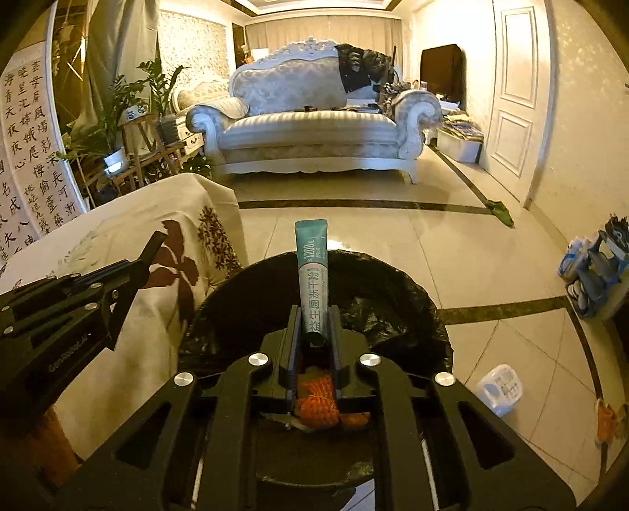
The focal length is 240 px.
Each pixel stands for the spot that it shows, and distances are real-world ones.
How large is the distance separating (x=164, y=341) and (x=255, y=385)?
135 mm

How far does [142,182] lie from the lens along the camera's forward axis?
1.17m

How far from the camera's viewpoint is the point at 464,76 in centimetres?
195.5

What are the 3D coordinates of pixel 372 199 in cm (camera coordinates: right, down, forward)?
(38.5, -36.7, 155.9)

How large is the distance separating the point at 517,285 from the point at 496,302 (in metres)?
0.22

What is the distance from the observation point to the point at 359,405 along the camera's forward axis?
2.55 inches

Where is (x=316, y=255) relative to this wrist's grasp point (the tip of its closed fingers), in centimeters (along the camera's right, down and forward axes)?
(0.0, -3.6, 1.1)

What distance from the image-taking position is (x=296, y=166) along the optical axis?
170.9 cm

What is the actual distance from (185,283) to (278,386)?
0.21 metres

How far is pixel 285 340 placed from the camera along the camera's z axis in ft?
0.30

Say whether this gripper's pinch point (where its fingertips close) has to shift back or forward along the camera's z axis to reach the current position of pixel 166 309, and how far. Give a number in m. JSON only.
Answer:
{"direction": "forward", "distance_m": 0.051}

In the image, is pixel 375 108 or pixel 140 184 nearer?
pixel 140 184

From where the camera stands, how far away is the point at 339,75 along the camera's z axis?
171.9 cm

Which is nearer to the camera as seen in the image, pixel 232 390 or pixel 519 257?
pixel 232 390

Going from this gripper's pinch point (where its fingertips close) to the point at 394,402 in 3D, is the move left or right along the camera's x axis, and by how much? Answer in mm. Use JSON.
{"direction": "right", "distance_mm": 21}

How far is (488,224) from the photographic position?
1.30 m

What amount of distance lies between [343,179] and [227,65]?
4.07 meters

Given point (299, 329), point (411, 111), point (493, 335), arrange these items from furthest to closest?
point (411, 111), point (493, 335), point (299, 329)

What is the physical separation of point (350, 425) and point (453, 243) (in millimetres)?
1233

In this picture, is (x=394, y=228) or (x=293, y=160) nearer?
(x=394, y=228)

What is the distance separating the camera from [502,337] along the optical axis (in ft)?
2.38

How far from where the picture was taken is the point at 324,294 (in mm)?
125

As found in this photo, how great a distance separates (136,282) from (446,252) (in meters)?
1.28

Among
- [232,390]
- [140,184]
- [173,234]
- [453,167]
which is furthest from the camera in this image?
[453,167]

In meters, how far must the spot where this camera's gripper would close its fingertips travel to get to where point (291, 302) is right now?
0.18

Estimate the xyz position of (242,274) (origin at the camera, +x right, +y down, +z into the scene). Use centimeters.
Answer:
(-9.0, 2.6, 29.3)

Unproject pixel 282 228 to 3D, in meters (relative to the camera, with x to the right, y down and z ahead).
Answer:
(-0.185, -0.143, 1.367)
